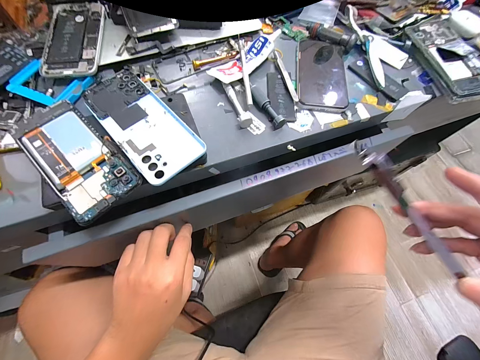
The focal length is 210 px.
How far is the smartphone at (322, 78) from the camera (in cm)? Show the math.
Edges: (322, 41), (322, 107)
True size across the view ≈ 10.6 cm
Apparent size = 107 - 41 = 66 px
Distance from the camera = focal length * true size / apparent size = 210 * 10.6 / 66 = 33.7 cm
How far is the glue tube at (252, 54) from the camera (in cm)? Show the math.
Edges: (211, 76), (281, 29)
True size across the view ≈ 12.9 cm
Apparent size = sqrt((281 - 211)^2 + (76 - 29)^2) = 84 px
Distance from the camera = focal length * true size / apparent size = 210 * 12.9 / 84 = 32.2 cm
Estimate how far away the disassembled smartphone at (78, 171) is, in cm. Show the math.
Edges: (37, 112), (110, 207)
True size across the view ≈ 13.4 cm
Apparent size = sqrt((110 - 37)^2 + (207 - 112)^2) = 120 px
Distance from the camera = focal length * true size / apparent size = 210 * 13.4 / 120 = 23.4 cm
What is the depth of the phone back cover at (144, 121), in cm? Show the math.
Edges: (105, 77), (182, 171)
True size across the view ≈ 15.1 cm
Apparent size = sqrt((182 - 105)^2 + (171 - 77)^2) = 122 px
Distance from the camera = focal length * true size / apparent size = 210 * 15.1 / 122 = 26.0 cm
